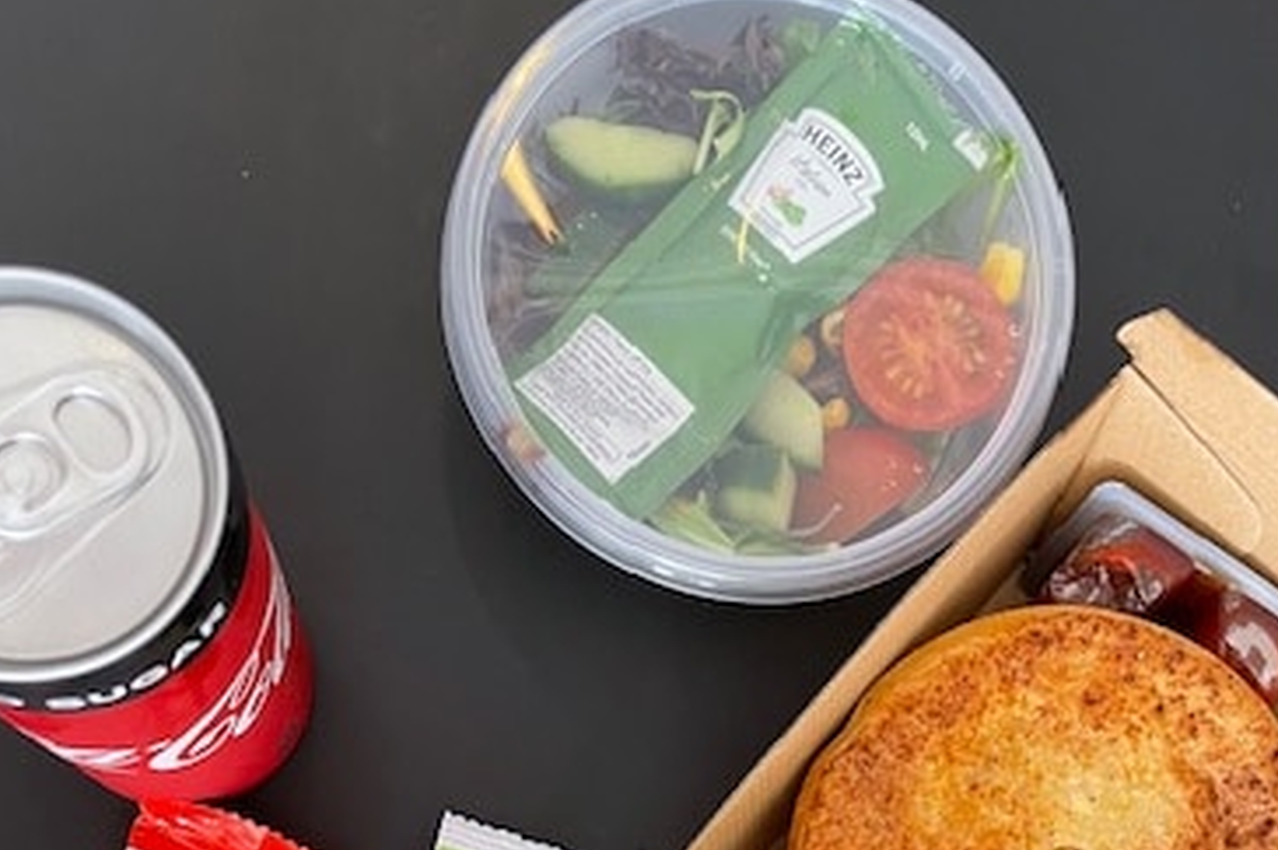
1. Do you know how wide the cherry tomato slice at 929,344 is? I need it in millimetres.
about 34 millimetres
2. What distance separates the cherry tomato slice at 929,344 from the cucumber slice at 621,155? I need it in millimetres.
about 71 millimetres
3. At what distance from the camera does the cucumber slice at 621,155 appear? I need it in millimetres.
about 632 millimetres
